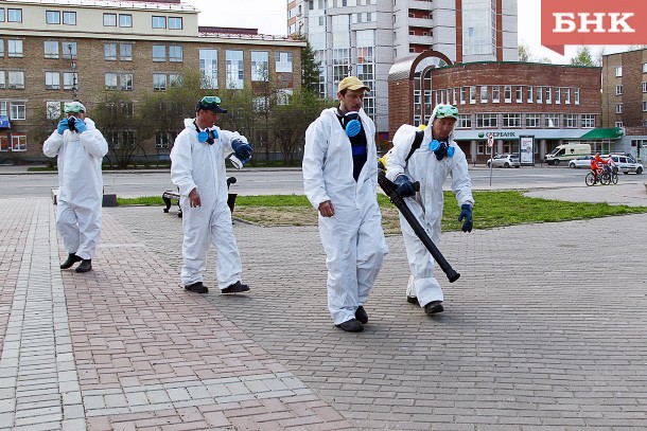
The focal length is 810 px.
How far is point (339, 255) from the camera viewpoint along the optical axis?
21.4 ft

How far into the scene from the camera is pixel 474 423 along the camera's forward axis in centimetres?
436

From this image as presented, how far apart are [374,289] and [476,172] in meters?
50.4

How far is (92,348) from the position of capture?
5.83m

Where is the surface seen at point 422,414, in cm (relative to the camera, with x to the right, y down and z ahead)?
(55, 111, 450)

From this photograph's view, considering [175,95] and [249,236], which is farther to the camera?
[175,95]

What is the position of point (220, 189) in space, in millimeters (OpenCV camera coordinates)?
(-1077, -276, 8406)

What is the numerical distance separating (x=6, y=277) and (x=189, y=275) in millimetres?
2319

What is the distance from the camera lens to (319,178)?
6.57 meters

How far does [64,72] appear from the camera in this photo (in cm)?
7475

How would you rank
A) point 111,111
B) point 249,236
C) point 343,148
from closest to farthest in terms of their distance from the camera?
1. point 343,148
2. point 249,236
3. point 111,111

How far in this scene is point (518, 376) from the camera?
5.25 meters

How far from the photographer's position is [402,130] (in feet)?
24.6

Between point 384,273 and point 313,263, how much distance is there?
1232mm

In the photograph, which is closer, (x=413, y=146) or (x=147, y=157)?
(x=413, y=146)

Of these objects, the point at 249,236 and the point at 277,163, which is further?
the point at 277,163

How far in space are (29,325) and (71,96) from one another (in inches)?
2880

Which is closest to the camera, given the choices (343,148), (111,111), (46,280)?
(343,148)

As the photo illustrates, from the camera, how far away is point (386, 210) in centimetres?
2019

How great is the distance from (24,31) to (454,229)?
6652 cm

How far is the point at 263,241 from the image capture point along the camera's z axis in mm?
13422

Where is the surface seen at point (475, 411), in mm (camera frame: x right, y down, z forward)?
(859, 1107, 4555)

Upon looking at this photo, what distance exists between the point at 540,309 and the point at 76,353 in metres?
4.12
